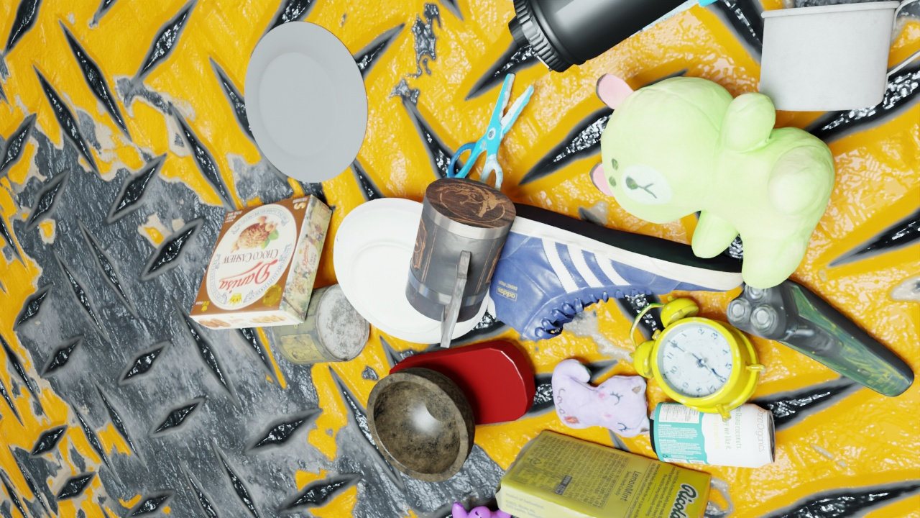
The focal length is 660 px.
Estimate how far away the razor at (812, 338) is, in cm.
53.2
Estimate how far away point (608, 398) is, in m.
0.64
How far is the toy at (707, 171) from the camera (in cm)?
51.0
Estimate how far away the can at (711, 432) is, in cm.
59.9
